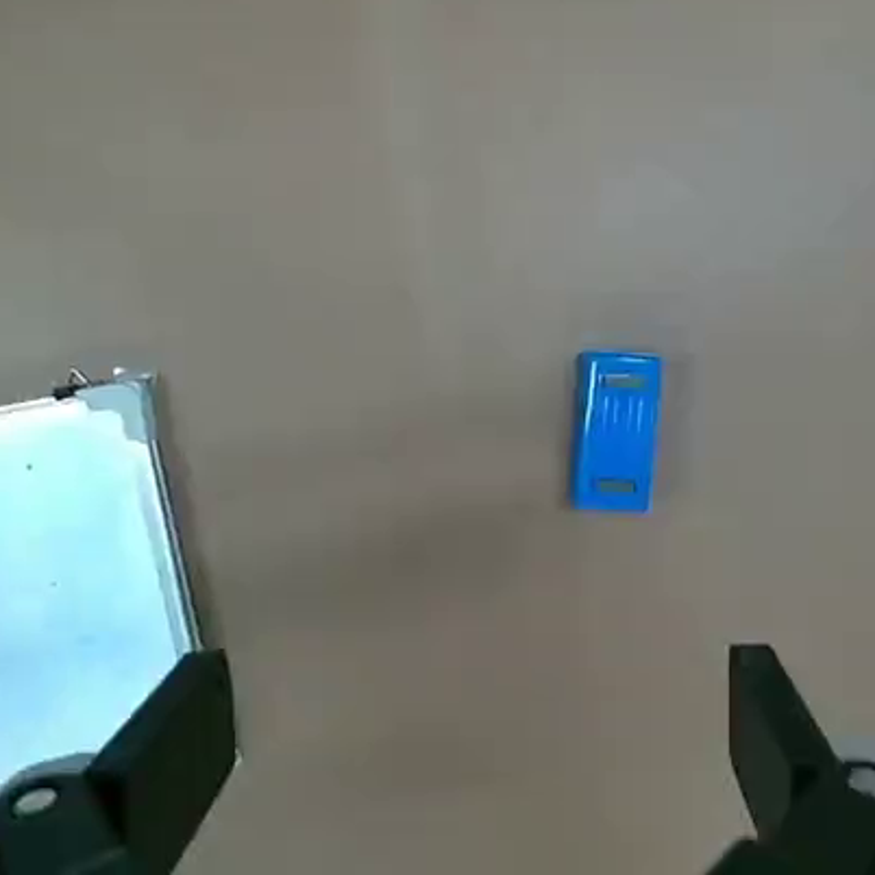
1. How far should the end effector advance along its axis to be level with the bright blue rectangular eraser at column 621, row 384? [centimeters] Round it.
41 centimeters
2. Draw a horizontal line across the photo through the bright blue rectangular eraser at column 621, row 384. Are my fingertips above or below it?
below
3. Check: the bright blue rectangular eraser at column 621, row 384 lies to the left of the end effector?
no
